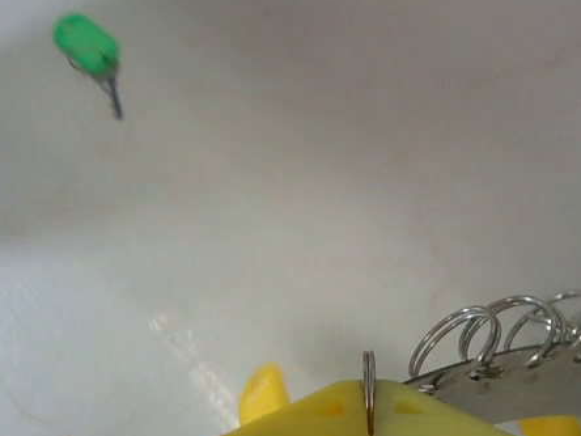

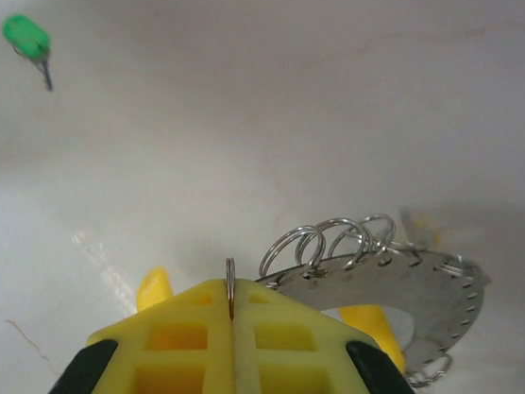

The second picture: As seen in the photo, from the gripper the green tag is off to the left.
